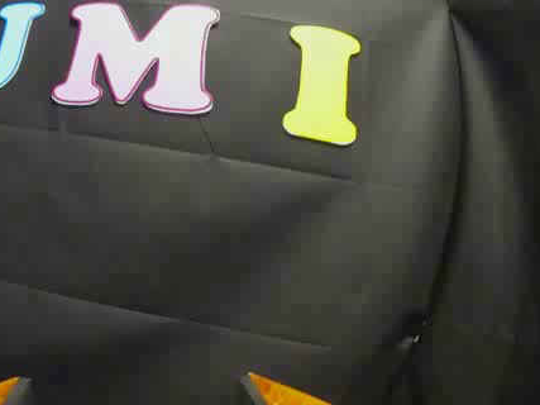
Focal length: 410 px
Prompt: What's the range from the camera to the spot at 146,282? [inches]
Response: It's about 29.3in away.

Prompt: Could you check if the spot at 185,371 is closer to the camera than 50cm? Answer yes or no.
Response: No

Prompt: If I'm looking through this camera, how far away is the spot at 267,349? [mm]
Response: Somewhere near 758mm.

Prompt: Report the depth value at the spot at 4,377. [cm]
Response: Around 66.9cm.

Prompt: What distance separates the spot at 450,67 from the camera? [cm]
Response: 88.8cm.

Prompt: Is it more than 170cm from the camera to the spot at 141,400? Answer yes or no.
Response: No

